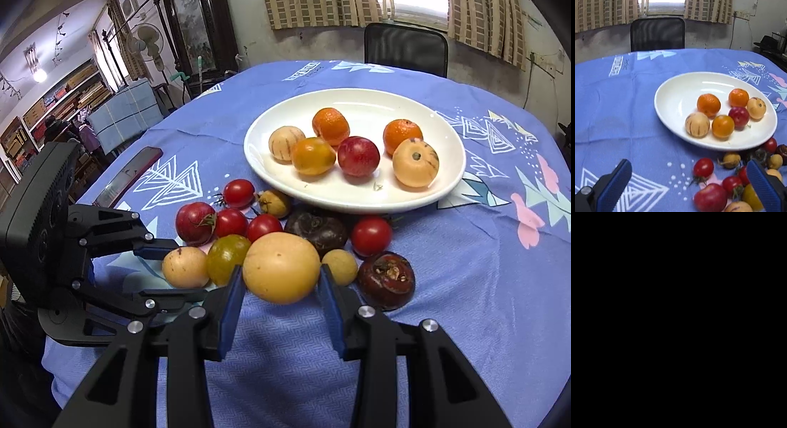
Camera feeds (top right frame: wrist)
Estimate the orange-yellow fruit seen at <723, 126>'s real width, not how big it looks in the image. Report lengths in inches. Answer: 1.4 inches
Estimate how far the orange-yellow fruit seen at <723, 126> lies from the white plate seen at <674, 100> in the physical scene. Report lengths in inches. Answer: 5.2 inches
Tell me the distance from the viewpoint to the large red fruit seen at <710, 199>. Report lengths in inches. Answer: 5.8 inches
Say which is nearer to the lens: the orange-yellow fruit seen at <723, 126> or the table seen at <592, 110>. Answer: the orange-yellow fruit
